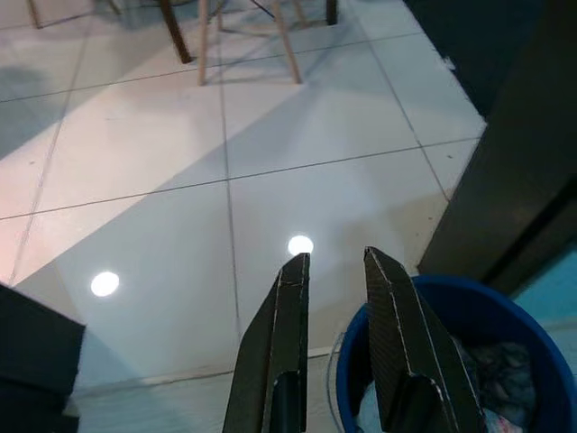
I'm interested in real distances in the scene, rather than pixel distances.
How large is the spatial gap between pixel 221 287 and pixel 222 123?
1.727ft

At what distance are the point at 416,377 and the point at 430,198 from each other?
909 millimetres

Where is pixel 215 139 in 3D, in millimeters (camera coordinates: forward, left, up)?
(1078, 231, 223)

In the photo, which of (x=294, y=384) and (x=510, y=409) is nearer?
(x=294, y=384)

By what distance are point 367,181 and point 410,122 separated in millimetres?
255

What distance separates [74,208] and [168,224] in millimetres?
270

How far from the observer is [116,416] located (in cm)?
69.4

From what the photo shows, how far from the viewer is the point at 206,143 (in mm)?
1071

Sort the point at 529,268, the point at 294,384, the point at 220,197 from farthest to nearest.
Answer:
the point at 220,197, the point at 529,268, the point at 294,384

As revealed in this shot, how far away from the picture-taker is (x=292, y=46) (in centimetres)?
130.4

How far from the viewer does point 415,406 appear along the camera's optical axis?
0.229ft

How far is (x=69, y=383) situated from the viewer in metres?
0.711

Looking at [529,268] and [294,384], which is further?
[529,268]

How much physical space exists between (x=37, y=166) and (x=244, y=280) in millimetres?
730

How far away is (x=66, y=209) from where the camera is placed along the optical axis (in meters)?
0.969

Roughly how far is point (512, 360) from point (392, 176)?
1.831 feet

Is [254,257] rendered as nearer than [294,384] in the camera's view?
No

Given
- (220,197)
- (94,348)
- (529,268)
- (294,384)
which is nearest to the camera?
(294,384)

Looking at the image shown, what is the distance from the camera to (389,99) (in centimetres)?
112.0

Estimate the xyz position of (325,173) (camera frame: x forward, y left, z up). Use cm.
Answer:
(98.1, -8.2, 11.2)

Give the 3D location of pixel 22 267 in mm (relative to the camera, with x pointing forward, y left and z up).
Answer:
(884, 655, -125)

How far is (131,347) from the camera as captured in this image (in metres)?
0.770

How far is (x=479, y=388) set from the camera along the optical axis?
1.620ft
